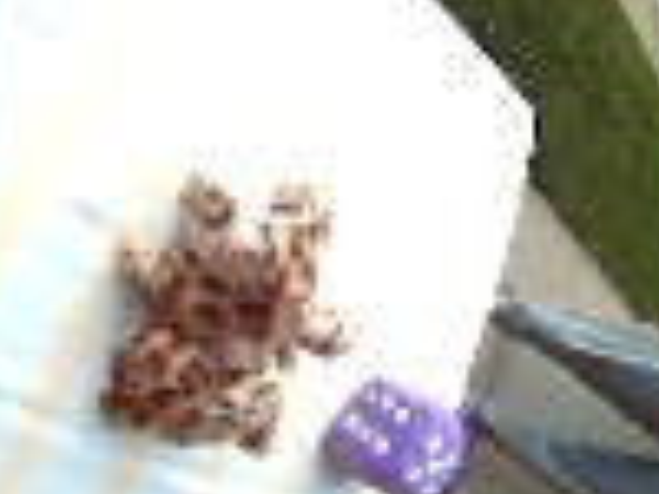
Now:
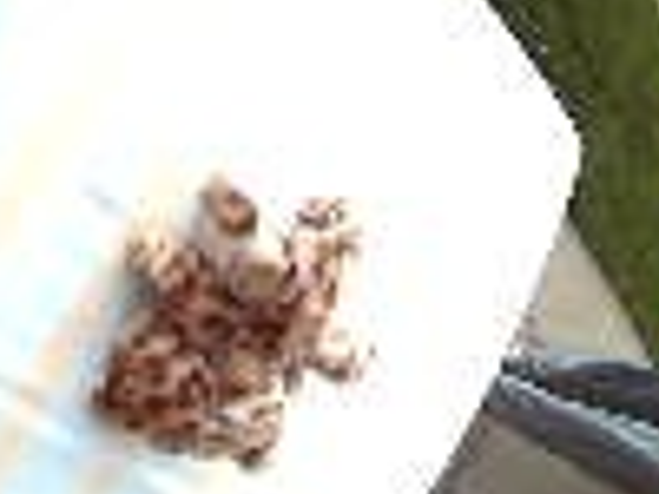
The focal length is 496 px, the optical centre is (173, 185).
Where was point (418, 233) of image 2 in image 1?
[386, 215]
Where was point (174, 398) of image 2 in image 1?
[177, 388]
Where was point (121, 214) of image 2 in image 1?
[109, 224]
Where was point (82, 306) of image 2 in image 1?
[79, 315]
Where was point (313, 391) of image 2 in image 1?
[305, 368]
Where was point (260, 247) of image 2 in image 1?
[240, 234]
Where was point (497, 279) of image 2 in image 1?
[466, 251]
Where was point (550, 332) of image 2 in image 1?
[528, 300]
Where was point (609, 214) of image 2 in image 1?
[574, 178]
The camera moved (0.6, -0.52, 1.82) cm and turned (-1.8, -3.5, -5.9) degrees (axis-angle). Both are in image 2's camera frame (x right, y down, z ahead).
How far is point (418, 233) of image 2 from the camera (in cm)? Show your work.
Same point in image 1: (386, 215)
Lens distortion: too large to triangulate
Depth: about 32.6 cm
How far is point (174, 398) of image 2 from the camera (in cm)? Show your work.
Same point in image 1: (177, 388)
Lens distortion: too large to triangulate
Depth: about 20.9 cm
